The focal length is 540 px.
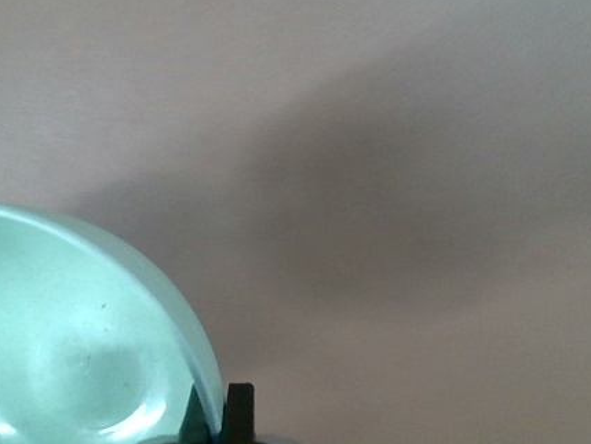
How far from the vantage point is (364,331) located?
1.005 feet

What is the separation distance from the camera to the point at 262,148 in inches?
11.10

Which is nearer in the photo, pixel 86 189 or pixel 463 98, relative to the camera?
pixel 463 98

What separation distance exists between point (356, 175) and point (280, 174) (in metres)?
0.040

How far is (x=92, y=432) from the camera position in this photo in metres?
0.186

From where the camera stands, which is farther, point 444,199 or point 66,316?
point 444,199

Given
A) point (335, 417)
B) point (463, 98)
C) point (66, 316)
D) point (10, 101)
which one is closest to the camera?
point (66, 316)

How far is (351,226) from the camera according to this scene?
0.947 feet

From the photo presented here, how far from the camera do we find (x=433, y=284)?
11.51 inches

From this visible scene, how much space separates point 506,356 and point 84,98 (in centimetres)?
27.2

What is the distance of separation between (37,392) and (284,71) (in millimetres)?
182

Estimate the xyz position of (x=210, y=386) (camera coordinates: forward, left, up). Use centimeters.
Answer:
(13.6, 2.2, -4.2)

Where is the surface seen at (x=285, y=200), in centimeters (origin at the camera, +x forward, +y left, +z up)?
(28.9, 0.6, 1.2)

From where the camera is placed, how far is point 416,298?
29.6 cm

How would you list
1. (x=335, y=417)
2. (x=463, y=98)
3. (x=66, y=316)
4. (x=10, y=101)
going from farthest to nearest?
(x=335, y=417) > (x=10, y=101) > (x=463, y=98) > (x=66, y=316)

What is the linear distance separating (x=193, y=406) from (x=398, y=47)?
192mm

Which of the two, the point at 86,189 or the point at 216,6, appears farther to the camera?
the point at 86,189

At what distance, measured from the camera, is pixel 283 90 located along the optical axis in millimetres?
271

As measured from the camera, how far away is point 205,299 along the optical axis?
31.4 cm

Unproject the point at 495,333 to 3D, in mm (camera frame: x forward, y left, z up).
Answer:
(296, -108, -60)

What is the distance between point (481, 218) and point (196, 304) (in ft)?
0.544

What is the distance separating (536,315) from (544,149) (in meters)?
0.088

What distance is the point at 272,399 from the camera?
32.8 centimetres
